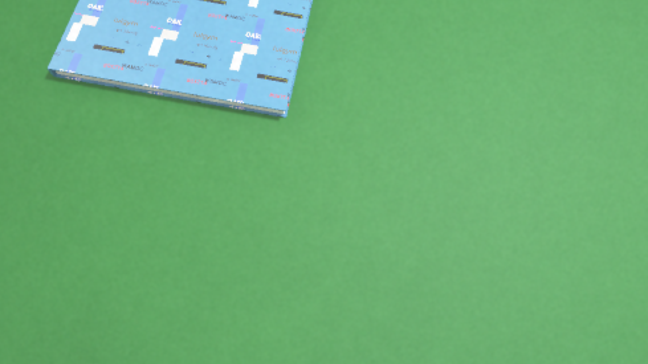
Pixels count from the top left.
Measured from the camera, the closer of the point at (260,257) and the book at (192,32) is the point at (260,257).
Measured from the camera, the closer of the point at (549,317) and the point at (452,1) is the point at (549,317).
The range from the camera to the point at (574,80) is 32.4 cm.
The distance from the camera to the point at (437,77) comes out to 31.8 cm.
